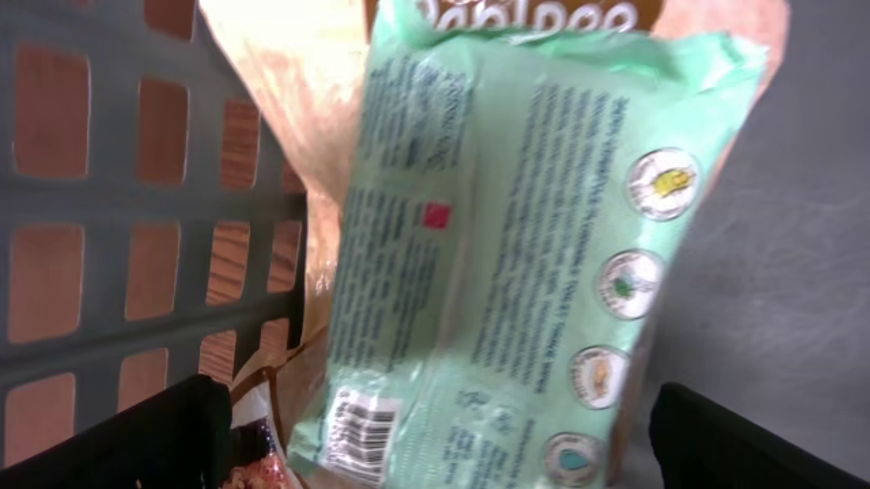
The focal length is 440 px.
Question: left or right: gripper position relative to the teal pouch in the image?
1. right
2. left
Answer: 2.

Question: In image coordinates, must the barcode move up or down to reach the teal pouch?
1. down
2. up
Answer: 2.

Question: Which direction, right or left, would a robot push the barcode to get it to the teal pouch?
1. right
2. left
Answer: 1.

